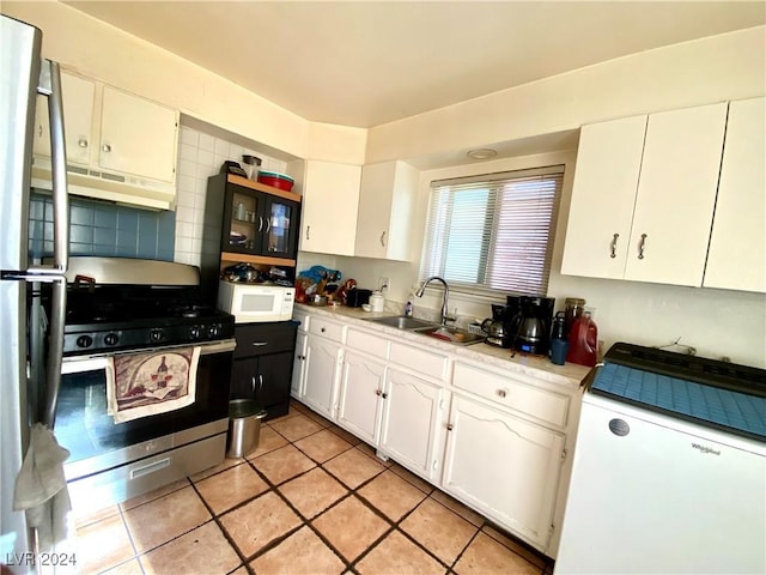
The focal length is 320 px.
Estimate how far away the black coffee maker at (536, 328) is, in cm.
169.4
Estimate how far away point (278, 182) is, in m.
2.484
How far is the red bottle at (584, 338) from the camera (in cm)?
159.9
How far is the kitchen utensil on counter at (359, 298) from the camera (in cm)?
279.1
